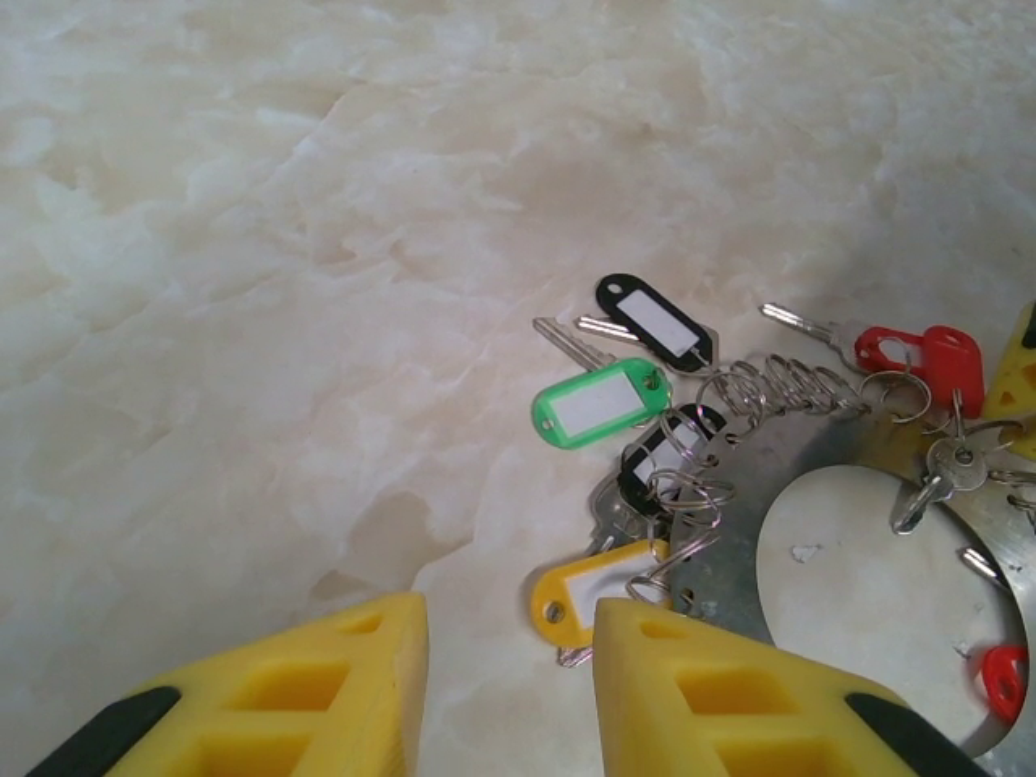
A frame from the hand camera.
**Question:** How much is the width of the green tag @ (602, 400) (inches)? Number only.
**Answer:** 0.9

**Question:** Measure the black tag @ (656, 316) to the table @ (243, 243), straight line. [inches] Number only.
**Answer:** 5.9

